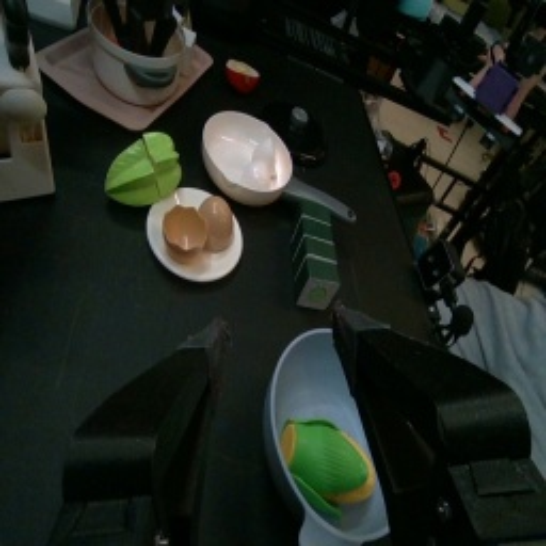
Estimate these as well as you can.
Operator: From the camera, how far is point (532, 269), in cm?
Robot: 92.3 cm
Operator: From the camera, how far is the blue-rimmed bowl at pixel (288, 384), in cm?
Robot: 22.3 cm
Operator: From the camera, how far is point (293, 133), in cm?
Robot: 37.5 cm
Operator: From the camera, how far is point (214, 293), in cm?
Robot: 25.4 cm
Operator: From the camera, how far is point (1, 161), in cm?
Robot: 20.9 cm
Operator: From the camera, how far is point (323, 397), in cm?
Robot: 23.6 cm
